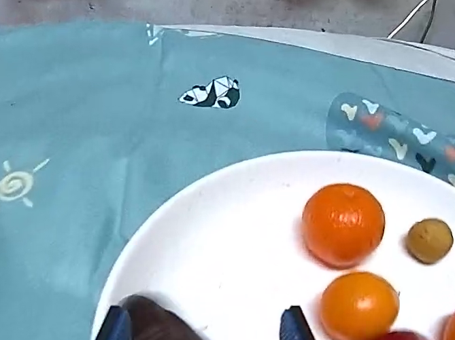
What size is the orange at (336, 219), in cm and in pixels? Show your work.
Physical span ~ 4.4 cm
Endpoints: (312, 195), (370, 253)
Span in pixels = sqrt((370 - 312)**2 + (253 - 195)**2) = 82 px
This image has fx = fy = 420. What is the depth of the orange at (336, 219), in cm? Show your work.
Distance = focal length * physical span / span in pixels = 420 * 4.4 / 82 = 22.5 cm
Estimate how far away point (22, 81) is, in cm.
34.8
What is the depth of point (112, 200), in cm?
24.0
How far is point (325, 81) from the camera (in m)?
0.382
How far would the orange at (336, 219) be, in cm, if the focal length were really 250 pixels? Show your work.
Distance = focal length * physical span / span in pixels = 250 * 4.4 / 82 = 13.4 cm
